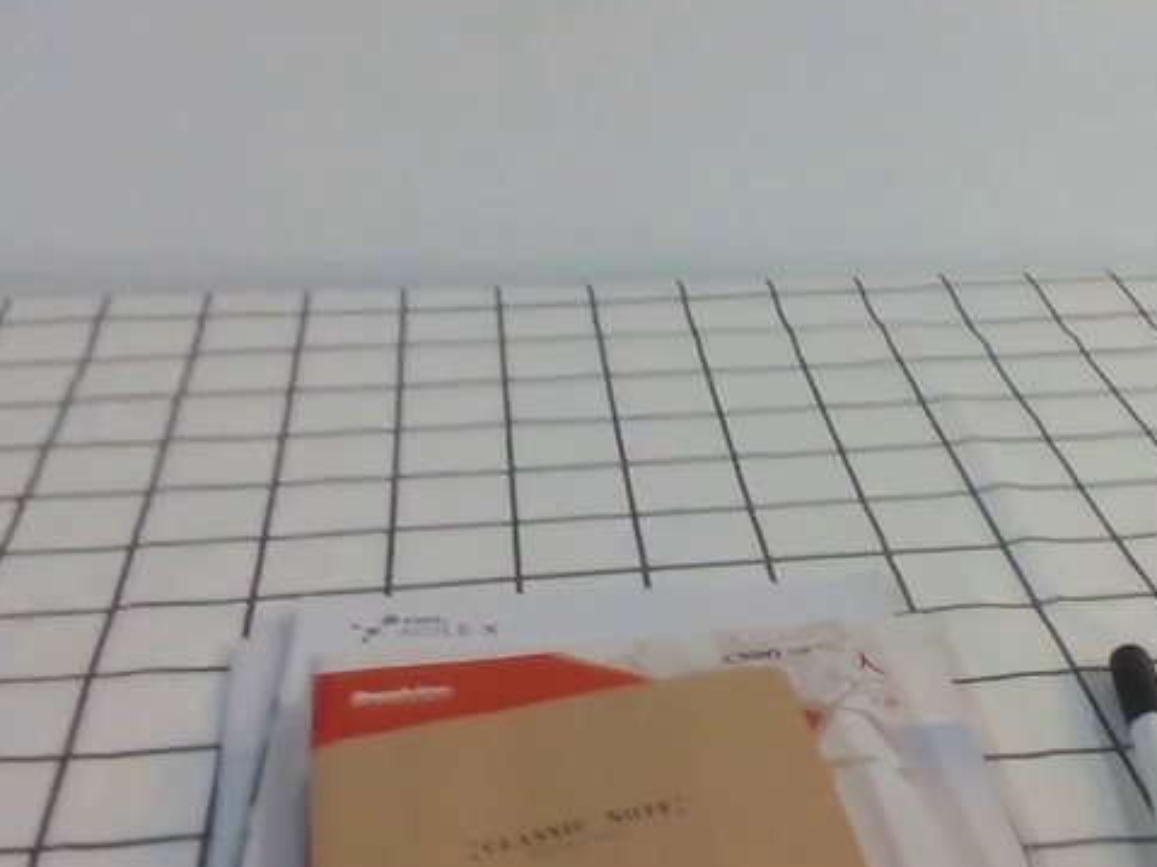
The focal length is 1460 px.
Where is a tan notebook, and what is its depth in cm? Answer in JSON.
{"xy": [636, 851], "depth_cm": 38.6}
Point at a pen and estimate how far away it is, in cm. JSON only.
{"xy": [1141, 694], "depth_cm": 48.6}
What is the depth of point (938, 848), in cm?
40.7
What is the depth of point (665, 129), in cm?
74.2
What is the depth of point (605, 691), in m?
0.44
